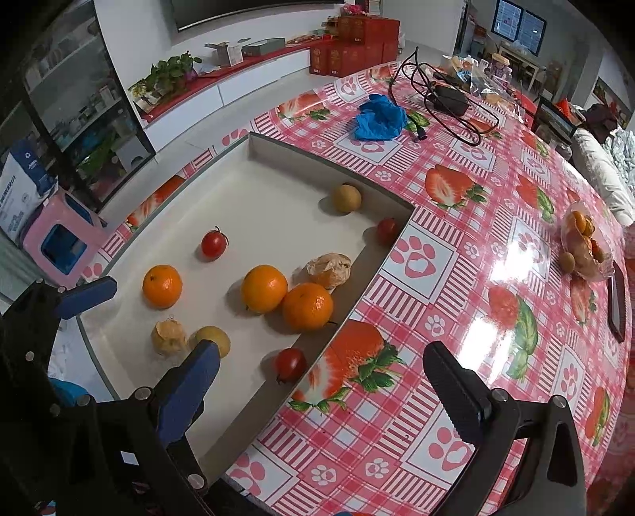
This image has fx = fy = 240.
Give me the depth of the spot at (307,106).
(A) 63.5cm
(B) 31.3cm
-> B
In terms of distance from the camera, by what margin does the spot at (361,144) exceed the spot at (324,235)?
(A) 17.1cm
(B) 6.8cm
(C) 4.3cm
(D) 10.8cm
-> B
What distance separates the cherry tomato at pixel (290,364) from the camera?
(A) 15.7cm
(B) 32.7cm
-> A
How much further from the lens than the spot at (257,414) is the spot at (489,317)?
(A) 1.7cm
(B) 3.1cm
-> B
Give me the direct distance from the cherry tomato at pixel (290,364) to the spot at (165,427).
(A) 5.4cm
(B) 21.8cm
(C) 10.9cm
(D) 43.7cm
-> C
